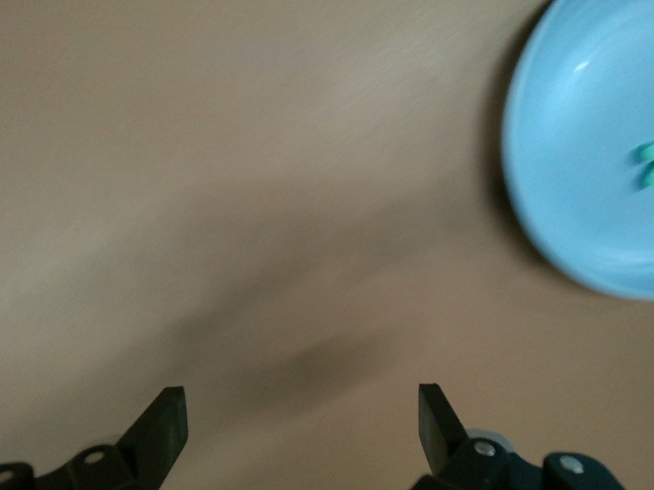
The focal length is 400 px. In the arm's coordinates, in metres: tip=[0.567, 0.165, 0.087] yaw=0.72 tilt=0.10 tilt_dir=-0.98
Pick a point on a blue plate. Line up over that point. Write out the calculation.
Blue plate: pixel (579, 104)
Where the gripper would land: (312, 308)
Error right in the image ~ 0.156 m
Error up in the image ~ 0.124 m
Image right, in the arm's axes = (cos(yaw), sin(yaw)) = (cos(0.72), sin(0.72)) = (0.752, 0.659)
Image up, in the arm's axes = (-sin(yaw), cos(yaw)) = (-0.659, 0.752)
Move = error right * image right + error up * image up = 0.156 * (0.752, 0.659) + 0.124 * (-0.659, 0.752) = (0.036, 0.196) m
Goal = tip + move = (0.567, 0.165) + (0.036, 0.196) = (0.603, 0.361) m
Length of the move = sqrt(0.036**2 + 0.196**2) = 0.199 m
Lined up before the move (within 0.02 m)? 0.199 >= 0.02, so no
